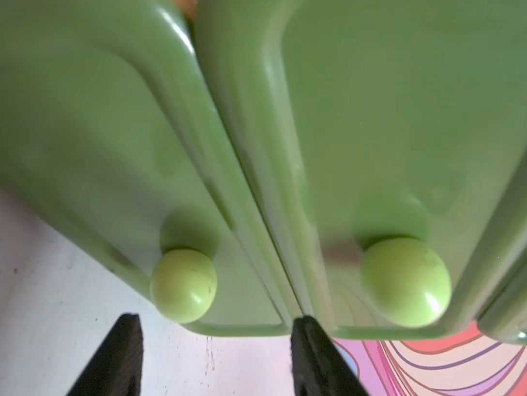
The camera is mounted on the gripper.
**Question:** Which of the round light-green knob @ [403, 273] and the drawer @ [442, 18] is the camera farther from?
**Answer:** The round light-green knob is further away.

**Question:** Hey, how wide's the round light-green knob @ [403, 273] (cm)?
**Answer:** Close to 2.3 cm.

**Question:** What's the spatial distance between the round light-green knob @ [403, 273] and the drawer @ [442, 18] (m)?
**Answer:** About 0.068 m.

